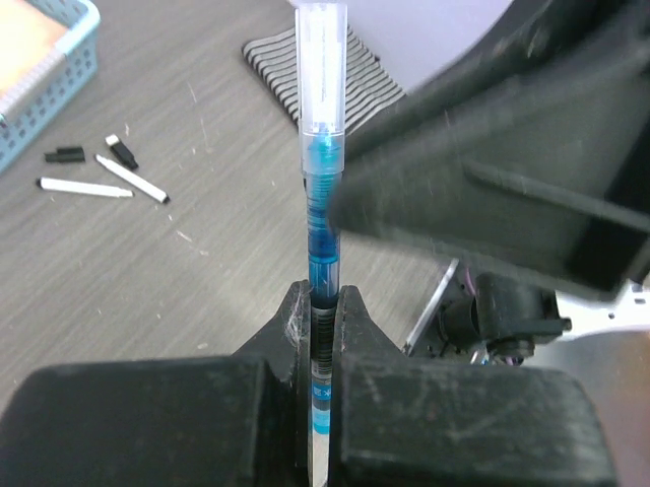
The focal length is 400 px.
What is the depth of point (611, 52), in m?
0.087
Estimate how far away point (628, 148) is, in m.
0.101
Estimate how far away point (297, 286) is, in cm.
12.8
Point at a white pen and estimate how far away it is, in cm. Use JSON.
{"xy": [145, 187], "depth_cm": 40.8}
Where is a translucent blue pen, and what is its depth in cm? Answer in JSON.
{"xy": [321, 22], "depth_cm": 8.9}
